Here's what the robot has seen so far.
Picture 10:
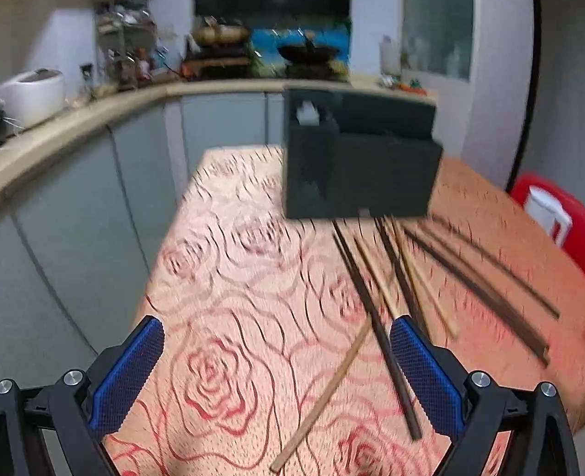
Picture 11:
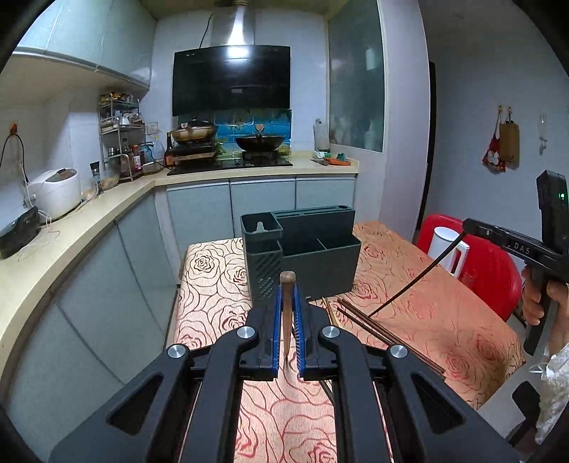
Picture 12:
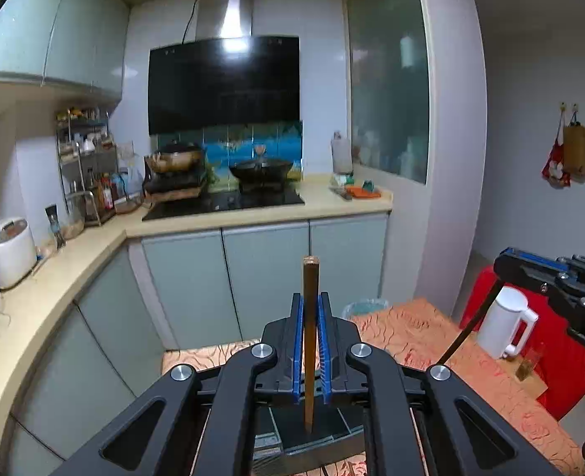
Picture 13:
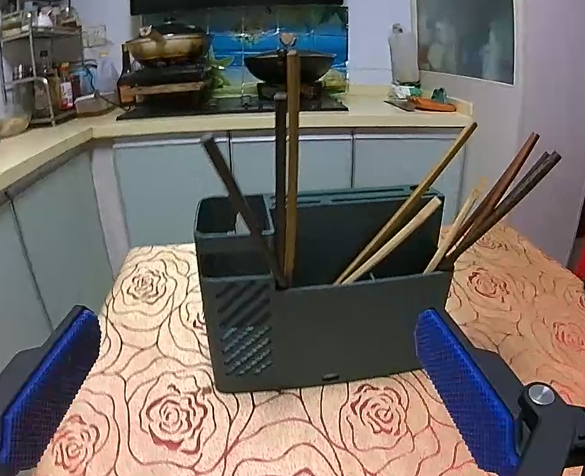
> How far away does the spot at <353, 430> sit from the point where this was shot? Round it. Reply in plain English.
30 centimeters from the camera.
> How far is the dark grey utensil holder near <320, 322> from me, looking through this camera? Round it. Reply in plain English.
It's 31 centimeters away.
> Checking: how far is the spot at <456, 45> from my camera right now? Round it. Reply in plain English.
Somewhere near 115 centimeters.
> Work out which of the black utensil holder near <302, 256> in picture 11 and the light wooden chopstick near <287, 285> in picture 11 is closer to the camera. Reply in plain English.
Should be the light wooden chopstick.
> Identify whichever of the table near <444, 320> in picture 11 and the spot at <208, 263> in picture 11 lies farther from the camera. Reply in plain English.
the spot at <208, 263> in picture 11
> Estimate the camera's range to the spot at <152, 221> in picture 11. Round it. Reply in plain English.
Its depth is about 103 centimeters.
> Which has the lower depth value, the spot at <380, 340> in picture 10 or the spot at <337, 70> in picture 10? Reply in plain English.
The spot at <380, 340> in picture 10 is nearer.
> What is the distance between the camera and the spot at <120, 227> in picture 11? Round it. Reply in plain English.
68 centimeters from the camera.
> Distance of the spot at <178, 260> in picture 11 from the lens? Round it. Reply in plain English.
Maybe 127 centimeters.
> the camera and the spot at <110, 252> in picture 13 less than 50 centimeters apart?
No
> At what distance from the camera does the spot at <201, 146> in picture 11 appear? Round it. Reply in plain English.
Close to 114 centimeters.
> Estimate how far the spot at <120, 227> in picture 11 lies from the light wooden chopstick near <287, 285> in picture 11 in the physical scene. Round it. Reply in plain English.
They're about 86 centimeters apart.
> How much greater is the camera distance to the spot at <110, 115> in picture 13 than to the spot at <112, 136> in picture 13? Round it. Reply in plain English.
Roughly 18 centimeters.
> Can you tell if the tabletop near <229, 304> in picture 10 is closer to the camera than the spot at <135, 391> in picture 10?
No
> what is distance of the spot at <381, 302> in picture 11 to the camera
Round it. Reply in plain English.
40 centimeters or so.
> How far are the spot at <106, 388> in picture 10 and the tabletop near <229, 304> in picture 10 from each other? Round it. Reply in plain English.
That's roughly 19 centimeters.
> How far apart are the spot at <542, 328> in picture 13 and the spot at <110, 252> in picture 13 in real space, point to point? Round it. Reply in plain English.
Looks like 125 centimeters.
